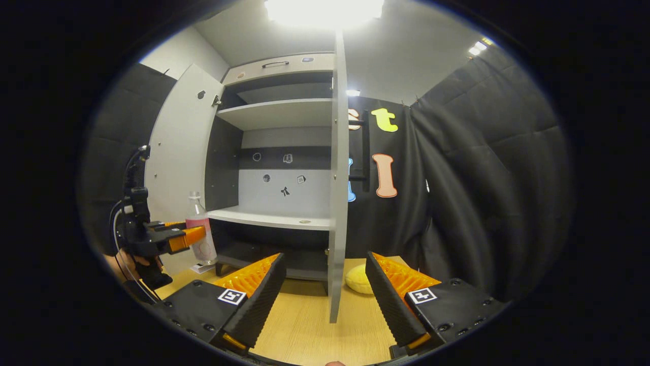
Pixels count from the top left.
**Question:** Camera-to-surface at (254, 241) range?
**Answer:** about 30.3 in

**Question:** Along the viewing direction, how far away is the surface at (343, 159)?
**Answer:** about 8.2 in

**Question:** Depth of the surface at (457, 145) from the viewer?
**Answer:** about 26.3 in

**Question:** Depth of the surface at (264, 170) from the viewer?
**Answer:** about 31.6 in

